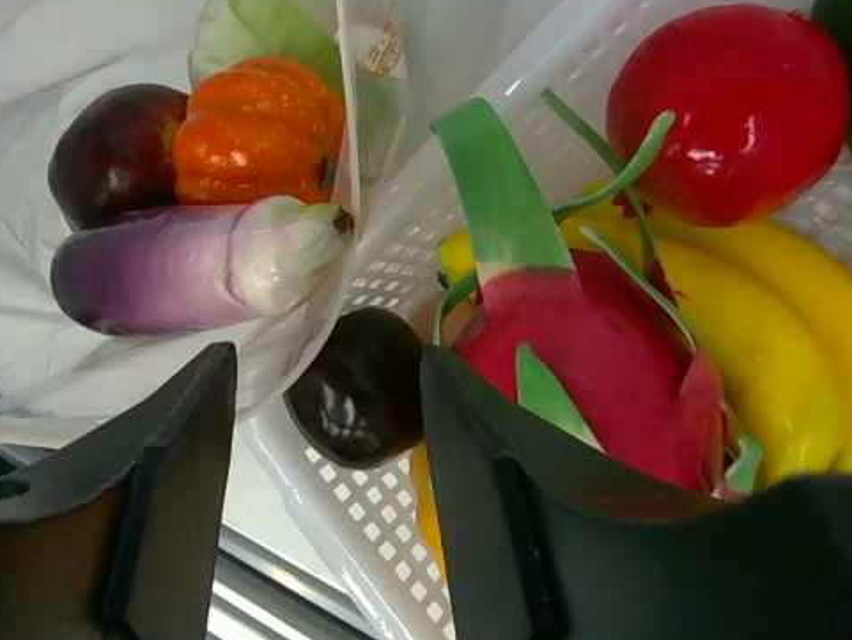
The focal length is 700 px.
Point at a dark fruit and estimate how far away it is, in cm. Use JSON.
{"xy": [365, 387], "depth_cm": 27.3}
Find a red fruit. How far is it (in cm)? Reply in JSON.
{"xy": [727, 103], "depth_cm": 21.6}
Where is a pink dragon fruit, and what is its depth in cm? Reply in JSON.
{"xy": [594, 369], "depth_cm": 19.7}
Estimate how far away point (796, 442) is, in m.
0.23
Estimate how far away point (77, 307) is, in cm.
23.5
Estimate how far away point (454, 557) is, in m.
0.11
